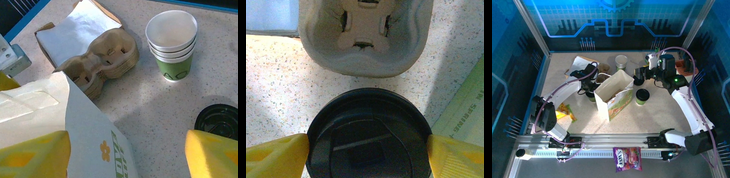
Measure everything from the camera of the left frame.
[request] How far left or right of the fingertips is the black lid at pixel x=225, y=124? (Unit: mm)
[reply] 174 millimetres right, approximately.
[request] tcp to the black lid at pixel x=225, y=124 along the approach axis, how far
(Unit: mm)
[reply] That'd be 188 millimetres.
